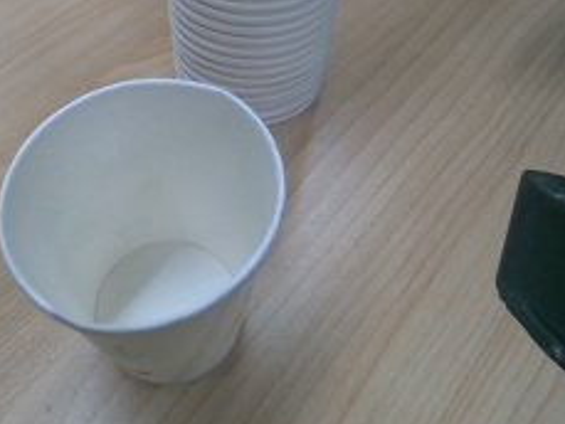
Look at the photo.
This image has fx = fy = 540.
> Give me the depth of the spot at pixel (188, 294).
~19.8 centimetres
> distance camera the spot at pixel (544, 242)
~8.6 centimetres
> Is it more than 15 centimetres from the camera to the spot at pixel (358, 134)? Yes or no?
yes
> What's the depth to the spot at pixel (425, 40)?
~28.9 centimetres
